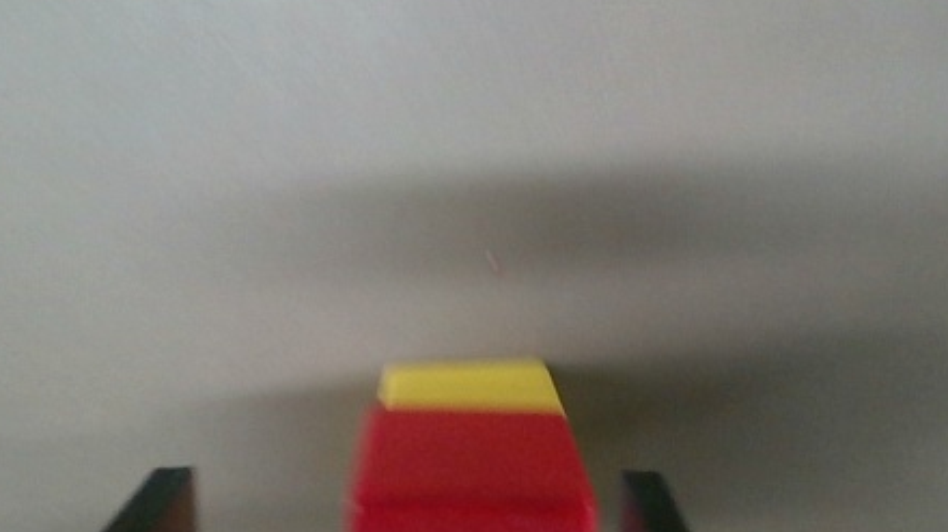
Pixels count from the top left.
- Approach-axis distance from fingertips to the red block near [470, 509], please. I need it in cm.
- Roughly 1.0 centimeters ahead of the tips.
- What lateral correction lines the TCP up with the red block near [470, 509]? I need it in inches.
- From here, 0.5 inches right.
